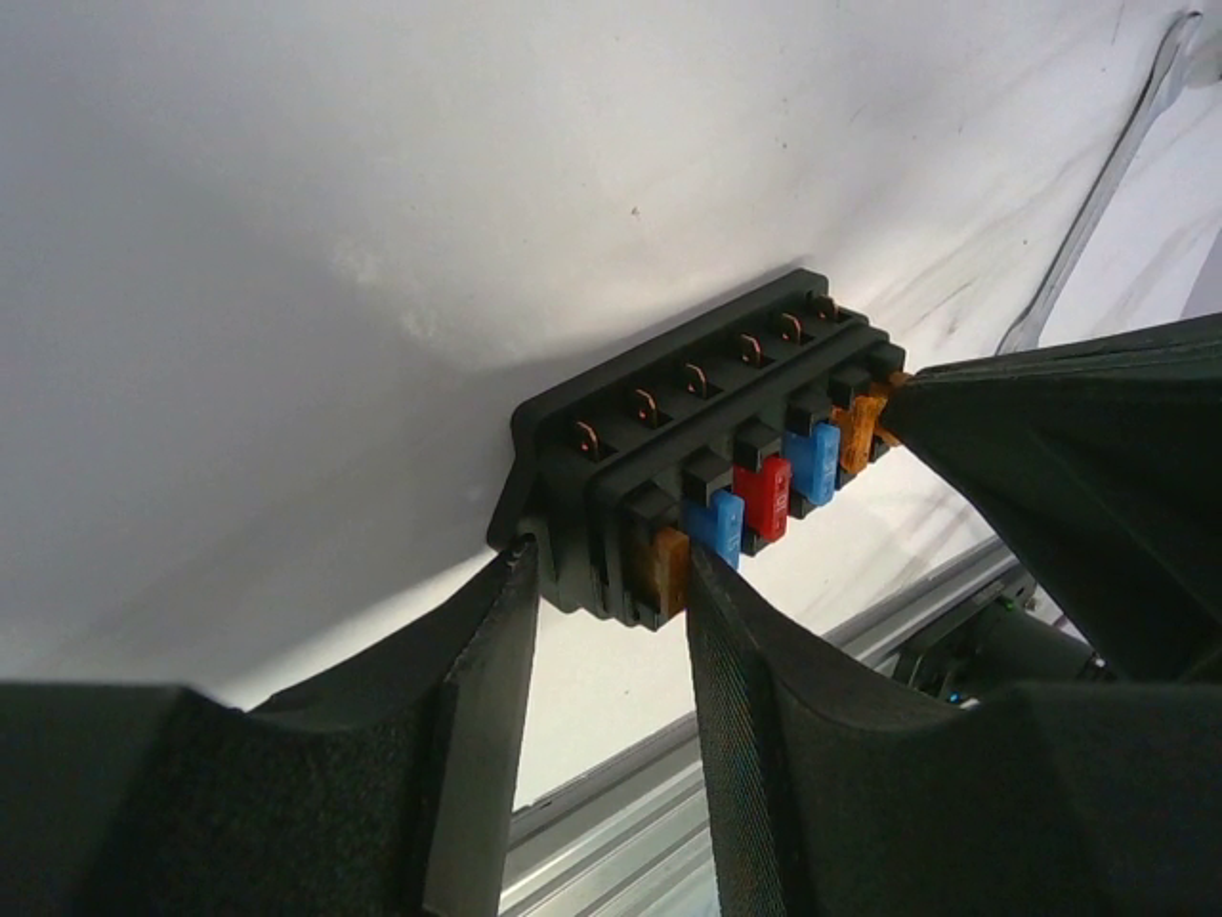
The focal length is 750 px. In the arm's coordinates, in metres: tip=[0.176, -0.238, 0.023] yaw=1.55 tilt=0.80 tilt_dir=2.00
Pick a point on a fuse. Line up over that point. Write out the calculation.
Fuse: pixel (766, 491)
Going straight down, the gripper lands at: (579, 551)
Gap right in the image ≈ 0.037 m
Gap up in the image ≈ 0.006 m
Image right, in the arm's axes = (cos(yaw), sin(yaw)) = (cos(1.55), sin(1.55)) = (0.021, 1.000)
Image up, in the arm's axes = (-sin(yaw), cos(yaw)) = (-1.000, 0.021)
Move = gap right × image right + gap up × image up = 0.037 × (0.021, 1.000) + 0.006 × (-1.000, 0.021) = (-0.005, 0.037) m
Goal = tip + move = (0.176, -0.238) + (-0.005, 0.037) = (0.171, -0.201) m
Length of the move = √((-0.005)² + 0.037²) = 0.037 m
Already lined up (within 0.02 m)? 0.037 ≥ 0.02, so no
